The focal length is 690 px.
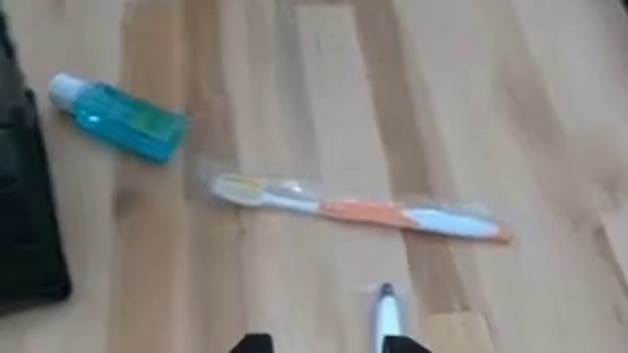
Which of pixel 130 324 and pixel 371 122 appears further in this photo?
pixel 371 122

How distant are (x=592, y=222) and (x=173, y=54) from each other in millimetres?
307

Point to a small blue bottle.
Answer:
[118,115]

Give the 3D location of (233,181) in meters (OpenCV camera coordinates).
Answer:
(-0.051, 0.004, 0.427)

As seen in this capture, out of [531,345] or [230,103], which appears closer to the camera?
[531,345]

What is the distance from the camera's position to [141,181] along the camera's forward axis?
0.428 metres

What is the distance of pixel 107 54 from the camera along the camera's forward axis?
49.4 centimetres

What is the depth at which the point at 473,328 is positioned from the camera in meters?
0.392

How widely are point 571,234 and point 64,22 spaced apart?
38.3 centimetres

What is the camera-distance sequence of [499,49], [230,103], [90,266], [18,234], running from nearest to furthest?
[18,234]
[90,266]
[230,103]
[499,49]

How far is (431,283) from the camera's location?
40.7 cm

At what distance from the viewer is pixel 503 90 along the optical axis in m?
0.516

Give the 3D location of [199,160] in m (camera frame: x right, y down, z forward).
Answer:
(-0.075, -0.010, 0.443)

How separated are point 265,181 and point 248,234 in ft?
0.128

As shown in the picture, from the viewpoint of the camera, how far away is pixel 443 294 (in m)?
0.404

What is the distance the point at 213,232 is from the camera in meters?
0.411

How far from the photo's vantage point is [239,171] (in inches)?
17.40

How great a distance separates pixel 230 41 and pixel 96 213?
0.578ft
